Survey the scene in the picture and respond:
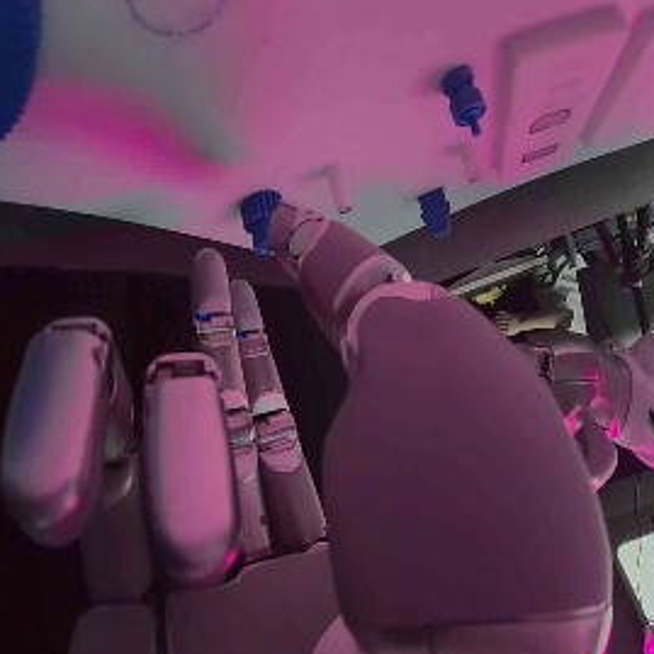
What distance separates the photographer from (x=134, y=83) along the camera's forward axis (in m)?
0.076

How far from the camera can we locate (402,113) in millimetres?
131

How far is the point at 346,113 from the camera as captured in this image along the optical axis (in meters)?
0.122

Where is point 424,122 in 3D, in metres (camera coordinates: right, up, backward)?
(0.045, 0.078, -0.141)

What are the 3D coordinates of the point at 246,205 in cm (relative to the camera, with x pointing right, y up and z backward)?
(-4.0, 4.9, -15.8)

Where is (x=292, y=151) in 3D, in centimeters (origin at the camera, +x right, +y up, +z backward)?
(-1.5, 6.2, -13.7)

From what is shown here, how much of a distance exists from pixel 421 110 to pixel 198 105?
9.3 cm

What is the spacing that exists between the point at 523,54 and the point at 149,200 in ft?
0.520

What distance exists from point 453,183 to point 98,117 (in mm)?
207

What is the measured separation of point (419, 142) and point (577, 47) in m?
0.085

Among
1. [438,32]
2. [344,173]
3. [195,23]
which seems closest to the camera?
[195,23]

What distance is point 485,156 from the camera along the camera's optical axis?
0.181 metres

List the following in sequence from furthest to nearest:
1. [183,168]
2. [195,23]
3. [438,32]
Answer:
1. [183,168]
2. [438,32]
3. [195,23]

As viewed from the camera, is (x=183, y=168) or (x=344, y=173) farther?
(x=344, y=173)

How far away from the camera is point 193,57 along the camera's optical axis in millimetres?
77

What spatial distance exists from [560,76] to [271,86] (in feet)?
0.390

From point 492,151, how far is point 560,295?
1.614 meters

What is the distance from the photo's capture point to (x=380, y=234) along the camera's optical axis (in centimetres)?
27.8

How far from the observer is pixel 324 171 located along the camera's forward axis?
16.1cm

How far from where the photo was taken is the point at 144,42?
0.066m

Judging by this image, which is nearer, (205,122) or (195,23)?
(195,23)

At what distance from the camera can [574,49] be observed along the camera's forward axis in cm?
8.9

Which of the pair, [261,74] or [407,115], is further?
[407,115]
